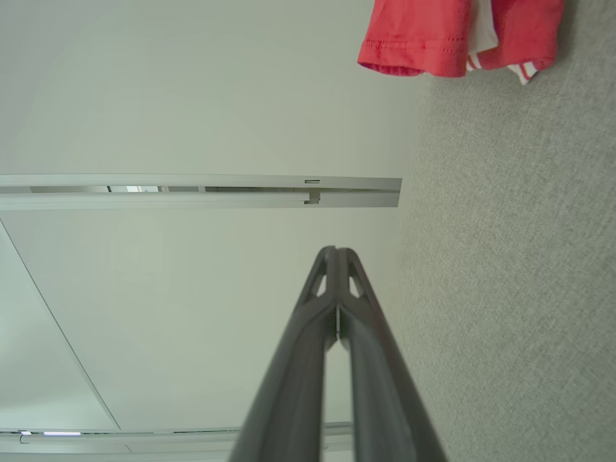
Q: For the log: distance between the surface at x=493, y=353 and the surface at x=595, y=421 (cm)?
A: 7
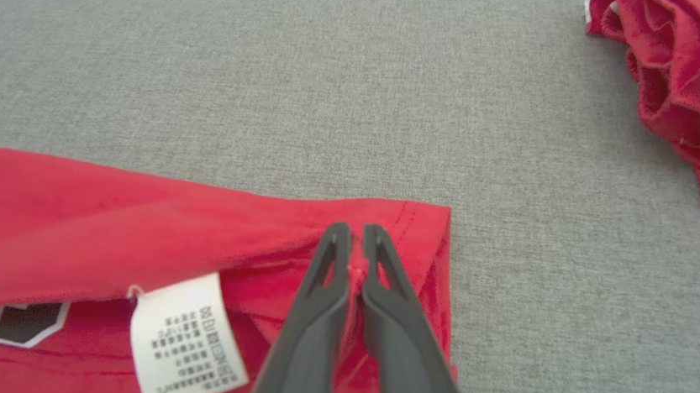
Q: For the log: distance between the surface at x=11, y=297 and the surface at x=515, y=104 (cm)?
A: 22
